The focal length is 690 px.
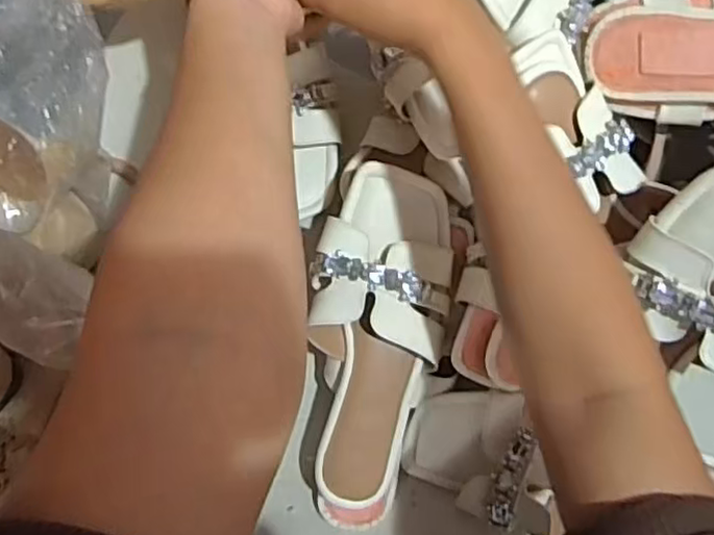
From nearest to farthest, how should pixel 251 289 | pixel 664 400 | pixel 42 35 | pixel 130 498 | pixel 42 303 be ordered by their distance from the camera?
pixel 130 498 < pixel 251 289 < pixel 42 303 < pixel 664 400 < pixel 42 35

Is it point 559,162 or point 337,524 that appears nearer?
point 559,162

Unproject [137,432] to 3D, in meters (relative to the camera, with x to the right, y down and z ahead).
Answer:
(-0.062, 0.047, 0.197)

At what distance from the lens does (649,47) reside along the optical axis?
17.29 inches

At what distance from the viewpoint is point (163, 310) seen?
0.223 m

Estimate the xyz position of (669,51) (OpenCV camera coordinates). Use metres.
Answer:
(0.197, -0.136, 0.433)

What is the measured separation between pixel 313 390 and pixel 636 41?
0.338 metres

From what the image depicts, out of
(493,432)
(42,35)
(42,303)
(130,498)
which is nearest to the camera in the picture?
(130,498)

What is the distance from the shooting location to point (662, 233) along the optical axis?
0.413 m

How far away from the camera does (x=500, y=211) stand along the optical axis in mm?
356

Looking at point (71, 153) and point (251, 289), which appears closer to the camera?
point (251, 289)

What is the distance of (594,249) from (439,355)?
6.63 inches

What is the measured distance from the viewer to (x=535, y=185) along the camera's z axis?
0.352m

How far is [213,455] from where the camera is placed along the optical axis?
0.200 metres

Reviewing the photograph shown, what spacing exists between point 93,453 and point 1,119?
0.962 ft

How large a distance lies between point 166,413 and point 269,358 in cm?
4.1

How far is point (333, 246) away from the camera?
18.44 inches

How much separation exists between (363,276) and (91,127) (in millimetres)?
202

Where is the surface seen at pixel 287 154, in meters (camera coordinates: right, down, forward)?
(-0.031, -0.051, 0.311)

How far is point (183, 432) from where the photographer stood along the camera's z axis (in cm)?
20.0

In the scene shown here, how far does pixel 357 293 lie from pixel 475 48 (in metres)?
0.177

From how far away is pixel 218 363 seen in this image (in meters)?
0.218
